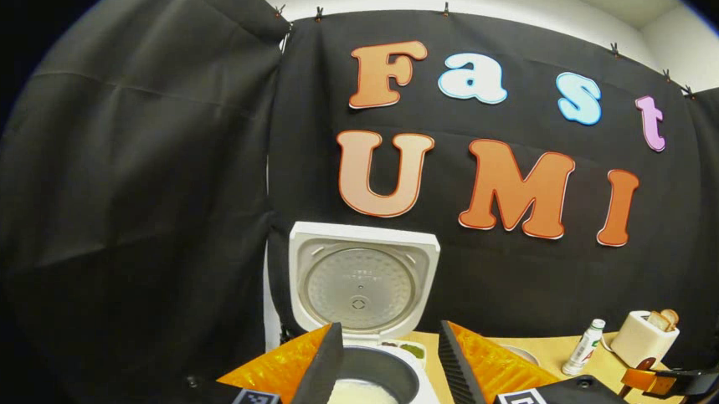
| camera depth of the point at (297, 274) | 0.419 meters |
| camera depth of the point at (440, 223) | 0.808 meters |
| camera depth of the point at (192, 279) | 0.651 meters |
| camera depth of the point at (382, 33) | 0.860 meters |
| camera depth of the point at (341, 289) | 0.435 meters |
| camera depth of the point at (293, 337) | 1.060 meters |
